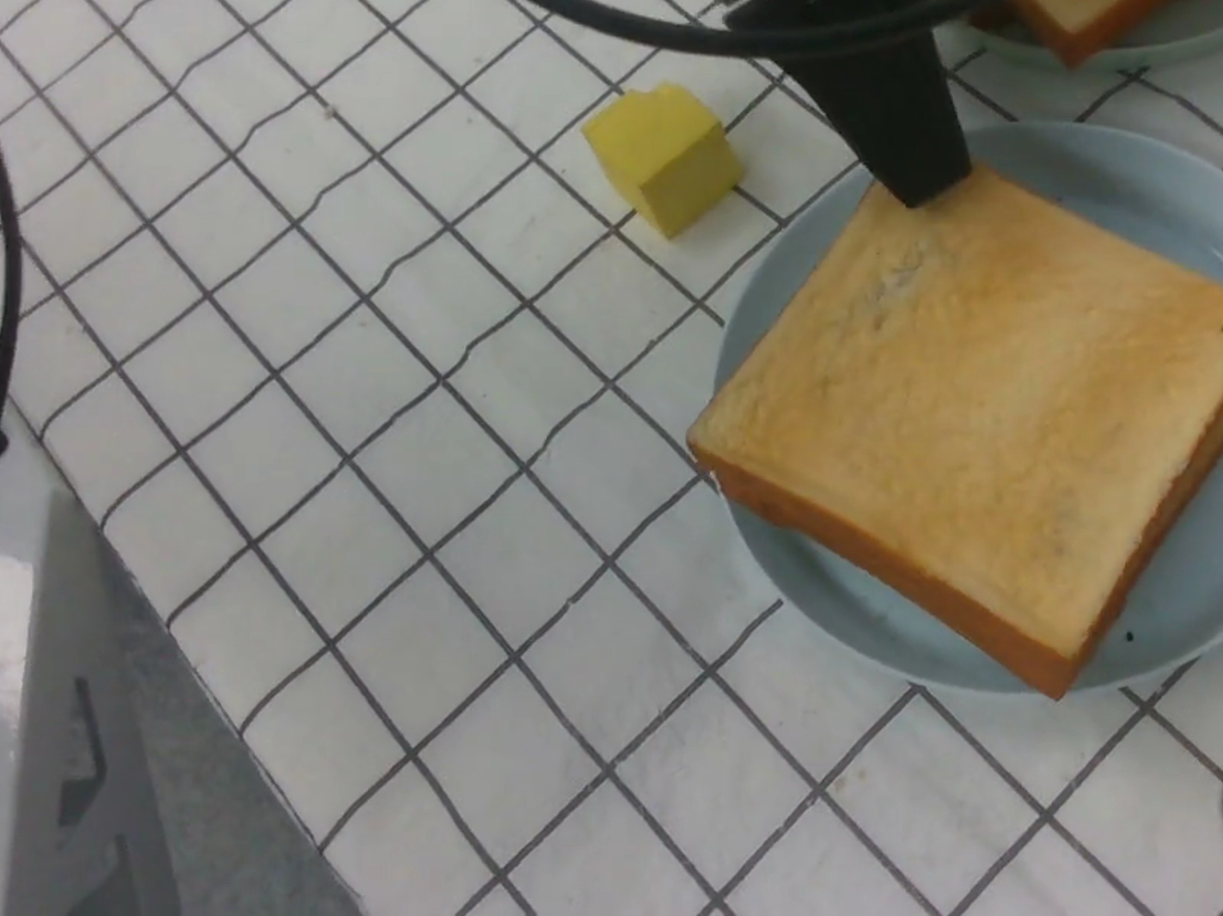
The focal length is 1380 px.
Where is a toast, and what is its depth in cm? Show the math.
Pixel: (979, 409)
Opposite edges: (807, 284), (1178, 514)
Size in the image = √((1178 - 807)² + (514 - 284)²) = 437 px
Actual size ≈ 12.3 cm
Distance from the camera = focal length · actual size / size in the image = 1380 · 12.3 / 437 = 38.8 cm
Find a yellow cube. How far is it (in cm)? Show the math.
Pixel: (660, 142)
Opposite edges: (620, 99), (711, 207)
Size in the image = √((711 - 620)² + (207 - 99)²) = 141 px
Actual size ≈ 4.7 cm
Distance from the camera = focal length · actual size / size in the image = 1380 · 4.7 / 141 = 46.0 cm
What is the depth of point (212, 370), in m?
0.493
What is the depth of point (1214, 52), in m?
0.471
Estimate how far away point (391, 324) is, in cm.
48.8
